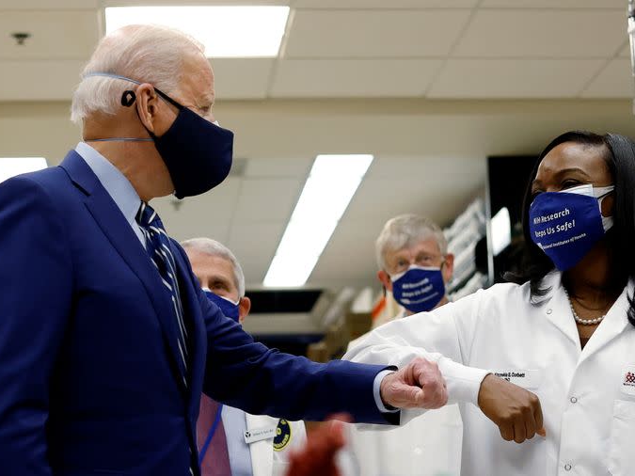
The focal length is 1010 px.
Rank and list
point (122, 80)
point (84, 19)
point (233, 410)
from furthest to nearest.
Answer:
point (84, 19) → point (233, 410) → point (122, 80)

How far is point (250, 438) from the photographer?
8.89 feet

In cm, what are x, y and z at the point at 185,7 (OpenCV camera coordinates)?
(-65, -114, 499)

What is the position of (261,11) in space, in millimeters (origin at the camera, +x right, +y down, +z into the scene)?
(-282, -1131, 5059)

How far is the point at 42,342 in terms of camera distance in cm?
139

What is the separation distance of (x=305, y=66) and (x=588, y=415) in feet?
13.3

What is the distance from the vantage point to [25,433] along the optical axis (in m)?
1.34

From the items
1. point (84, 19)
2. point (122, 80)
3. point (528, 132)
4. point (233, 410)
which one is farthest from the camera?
point (528, 132)

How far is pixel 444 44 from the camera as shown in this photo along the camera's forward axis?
543 centimetres

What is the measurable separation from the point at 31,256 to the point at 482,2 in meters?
3.93

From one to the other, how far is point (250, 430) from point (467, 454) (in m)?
0.88

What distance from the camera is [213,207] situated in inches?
316

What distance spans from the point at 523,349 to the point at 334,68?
3892 mm

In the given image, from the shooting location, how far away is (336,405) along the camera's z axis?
1.90m

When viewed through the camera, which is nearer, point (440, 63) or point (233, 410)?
point (233, 410)

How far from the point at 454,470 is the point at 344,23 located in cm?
293

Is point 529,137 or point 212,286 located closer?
point 212,286

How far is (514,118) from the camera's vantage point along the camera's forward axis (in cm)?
628

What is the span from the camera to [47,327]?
1.40 m

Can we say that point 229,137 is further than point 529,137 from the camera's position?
No

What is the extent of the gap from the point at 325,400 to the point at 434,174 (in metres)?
5.75

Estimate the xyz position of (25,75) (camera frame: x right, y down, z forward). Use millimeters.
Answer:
(-1631, -908, 5644)

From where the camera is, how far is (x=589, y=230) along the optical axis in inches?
79.8
